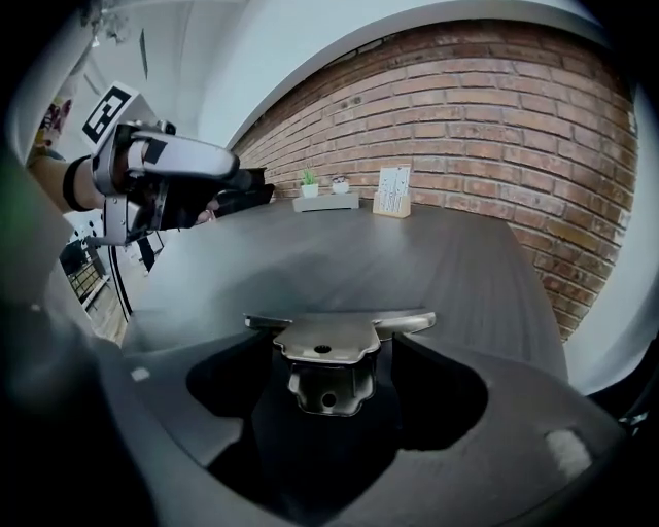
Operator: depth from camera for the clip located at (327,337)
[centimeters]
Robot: 9.9 cm
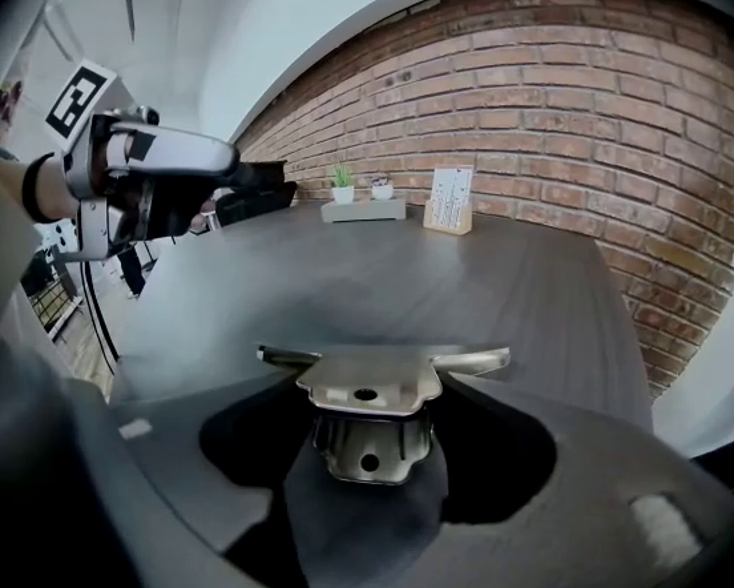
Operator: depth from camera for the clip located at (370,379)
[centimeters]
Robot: 8.1 cm
